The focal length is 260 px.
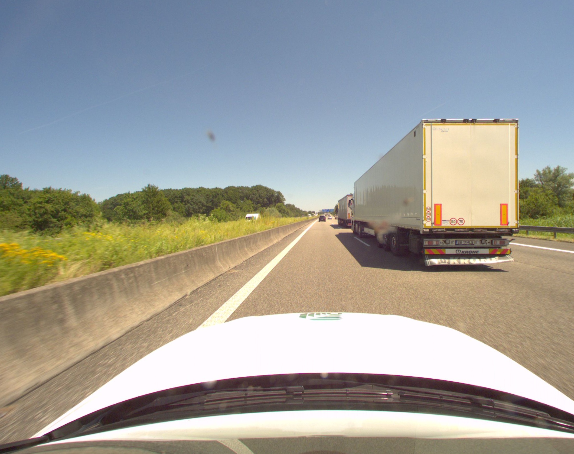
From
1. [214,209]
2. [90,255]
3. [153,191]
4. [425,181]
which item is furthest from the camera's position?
[214,209]

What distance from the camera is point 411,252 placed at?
809 cm

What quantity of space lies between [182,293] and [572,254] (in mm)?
12765

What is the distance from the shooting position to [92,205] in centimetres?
5504

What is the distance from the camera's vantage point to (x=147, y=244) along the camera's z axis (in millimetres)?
5704

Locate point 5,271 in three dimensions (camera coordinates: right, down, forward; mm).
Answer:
(-3317, 515, 3598)

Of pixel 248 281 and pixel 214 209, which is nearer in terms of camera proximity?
pixel 248 281

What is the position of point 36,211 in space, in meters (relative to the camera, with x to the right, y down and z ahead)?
(-37.73, -2.46, 44.94)

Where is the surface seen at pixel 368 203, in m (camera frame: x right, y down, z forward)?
(4.59, -1.28, 14.02)

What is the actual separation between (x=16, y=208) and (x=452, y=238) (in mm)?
54911

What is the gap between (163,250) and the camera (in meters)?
5.74

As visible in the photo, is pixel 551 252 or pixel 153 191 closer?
pixel 551 252

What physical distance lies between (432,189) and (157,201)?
7372cm

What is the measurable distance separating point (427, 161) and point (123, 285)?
6.63 m

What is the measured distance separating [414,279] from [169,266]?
5.22m

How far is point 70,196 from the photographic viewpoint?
48810mm

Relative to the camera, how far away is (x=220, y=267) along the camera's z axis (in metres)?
7.30

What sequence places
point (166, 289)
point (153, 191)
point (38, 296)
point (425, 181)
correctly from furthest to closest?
point (153, 191)
point (425, 181)
point (166, 289)
point (38, 296)

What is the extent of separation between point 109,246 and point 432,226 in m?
6.65

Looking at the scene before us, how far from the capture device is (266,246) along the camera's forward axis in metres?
12.8

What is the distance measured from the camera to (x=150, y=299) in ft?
15.0

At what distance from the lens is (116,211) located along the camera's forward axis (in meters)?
62.8

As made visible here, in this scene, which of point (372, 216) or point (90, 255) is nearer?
point (90, 255)
